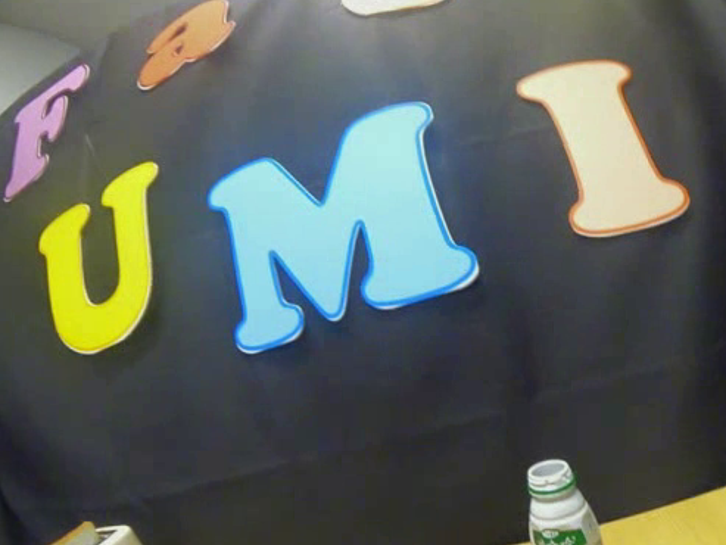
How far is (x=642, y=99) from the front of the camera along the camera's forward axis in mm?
552

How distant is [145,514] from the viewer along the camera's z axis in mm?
701

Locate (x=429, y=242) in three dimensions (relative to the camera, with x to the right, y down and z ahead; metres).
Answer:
(0.081, -0.044, 0.606)

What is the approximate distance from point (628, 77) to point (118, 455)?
103.8 cm

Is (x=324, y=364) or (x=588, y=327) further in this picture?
(x=324, y=364)

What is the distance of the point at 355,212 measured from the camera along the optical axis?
2.097 ft

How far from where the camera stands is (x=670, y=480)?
0.475 meters

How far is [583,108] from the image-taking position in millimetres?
573

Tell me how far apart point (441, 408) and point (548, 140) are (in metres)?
0.422

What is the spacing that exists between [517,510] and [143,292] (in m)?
0.676

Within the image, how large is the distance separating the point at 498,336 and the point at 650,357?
0.196 m

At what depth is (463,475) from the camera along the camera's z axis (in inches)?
21.93

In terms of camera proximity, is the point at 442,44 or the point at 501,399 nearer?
the point at 501,399

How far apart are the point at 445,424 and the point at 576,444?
0.172 meters

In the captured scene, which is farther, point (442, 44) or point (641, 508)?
point (442, 44)

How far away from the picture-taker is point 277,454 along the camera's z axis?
63.4 cm

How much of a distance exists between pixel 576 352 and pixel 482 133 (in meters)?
0.351

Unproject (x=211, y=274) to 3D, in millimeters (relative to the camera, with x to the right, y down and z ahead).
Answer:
(-225, -7, 693)

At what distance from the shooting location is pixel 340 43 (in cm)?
69.1

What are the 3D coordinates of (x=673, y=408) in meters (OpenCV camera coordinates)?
(0.387, 0.186, 0.490)

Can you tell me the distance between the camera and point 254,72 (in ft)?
2.392
